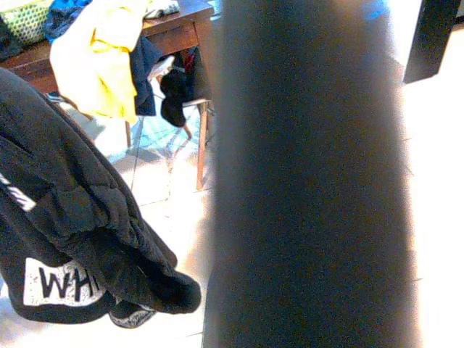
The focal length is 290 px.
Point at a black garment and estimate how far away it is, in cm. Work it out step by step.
Pixel: (146, 54)
Edges: (139, 115), (147, 39)
Span in the image = √((147 - 139)² + (115 - 39)²) = 76 px
Real span ≈ 19.1 cm
Depth = focal length · real span / span in the image = 290 · 19.1 / 76 = 72.9 cm
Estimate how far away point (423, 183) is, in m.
0.985
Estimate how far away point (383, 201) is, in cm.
12.8
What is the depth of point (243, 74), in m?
0.107
